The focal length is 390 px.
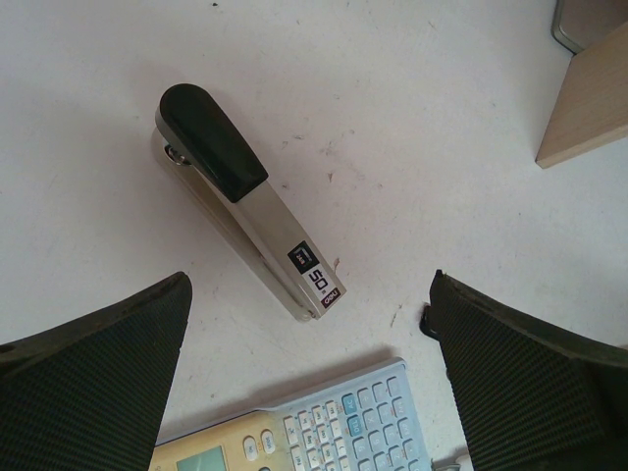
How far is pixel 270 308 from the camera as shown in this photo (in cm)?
24.2

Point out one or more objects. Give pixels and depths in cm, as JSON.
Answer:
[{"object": "black top lever", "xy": [212, 142], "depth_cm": 19.3}, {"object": "pale yellow-and-blue pocket calculator", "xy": [324, 432], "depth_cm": 22.2}]

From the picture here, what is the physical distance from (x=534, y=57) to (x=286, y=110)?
27.5 cm

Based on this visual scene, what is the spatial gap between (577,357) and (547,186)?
0.33 metres

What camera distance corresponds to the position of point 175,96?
0.19 m

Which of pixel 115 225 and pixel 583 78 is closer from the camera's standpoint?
pixel 115 225

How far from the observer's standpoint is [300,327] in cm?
24.6

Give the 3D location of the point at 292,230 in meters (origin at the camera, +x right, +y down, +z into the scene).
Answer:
(-0.012, -0.003, 0.211)

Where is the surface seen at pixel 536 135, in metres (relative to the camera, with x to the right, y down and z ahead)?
(0.207, -0.092, 0.356)

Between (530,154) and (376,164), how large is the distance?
0.16m

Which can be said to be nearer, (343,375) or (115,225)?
(115,225)

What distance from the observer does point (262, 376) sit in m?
0.23

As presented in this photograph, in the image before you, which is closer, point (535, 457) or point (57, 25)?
point (535, 457)

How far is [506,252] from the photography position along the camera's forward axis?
1.036 ft

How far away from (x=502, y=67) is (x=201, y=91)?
300 millimetres

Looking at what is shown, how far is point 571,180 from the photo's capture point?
1.183ft

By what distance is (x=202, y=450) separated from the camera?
7.91 inches

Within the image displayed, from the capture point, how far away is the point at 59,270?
20.7 cm
